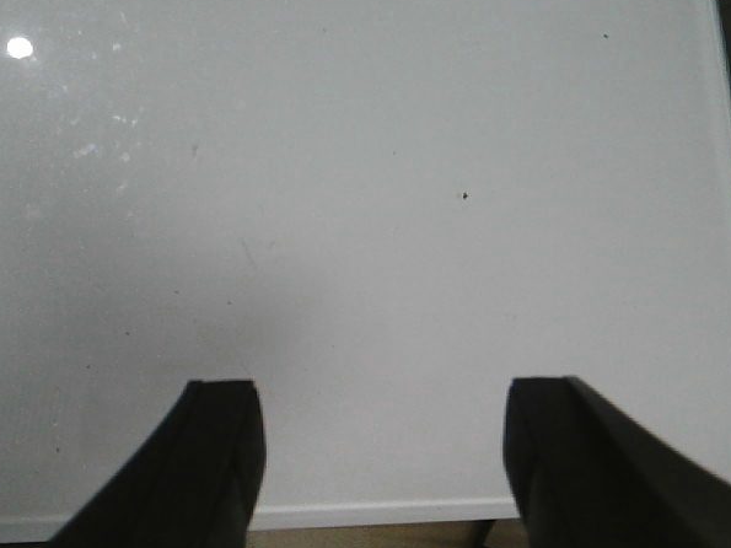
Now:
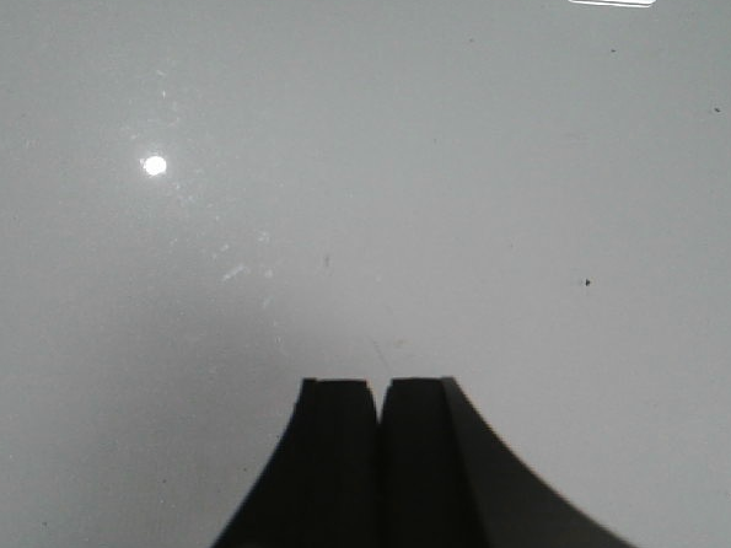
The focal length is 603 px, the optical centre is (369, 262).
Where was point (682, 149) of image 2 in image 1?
[569, 73]
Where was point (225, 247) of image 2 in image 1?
[77, 120]
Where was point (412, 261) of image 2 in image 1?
[291, 157]
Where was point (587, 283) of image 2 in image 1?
[465, 196]
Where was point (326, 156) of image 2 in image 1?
[202, 31]
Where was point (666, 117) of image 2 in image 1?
[559, 38]
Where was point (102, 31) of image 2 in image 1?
out of view
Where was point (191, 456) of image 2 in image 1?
[26, 347]
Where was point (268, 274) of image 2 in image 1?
[127, 156]
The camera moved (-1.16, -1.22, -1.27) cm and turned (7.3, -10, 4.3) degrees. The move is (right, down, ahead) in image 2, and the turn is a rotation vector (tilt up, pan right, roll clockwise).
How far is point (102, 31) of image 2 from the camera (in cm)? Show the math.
In image 1: out of view, so can't triangulate
Depth by eye ≈ 38.7 cm
